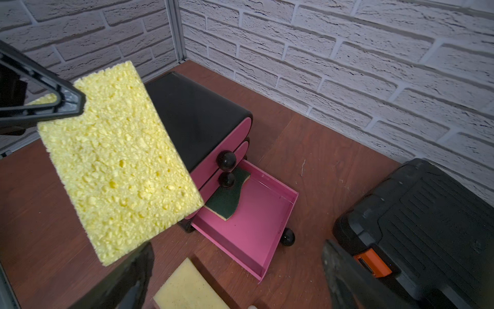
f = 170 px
How far left or right of the fingertips is the black chest @ 197,112? (Unit: metres) Answer in a sentence. It comes to 0.068 m left.
How far ahead along the tool axis is the black chest @ 197,112 from the TCP? (Unit: metres) Tell me briefly. The black chest @ 197,112: 0.212 m.
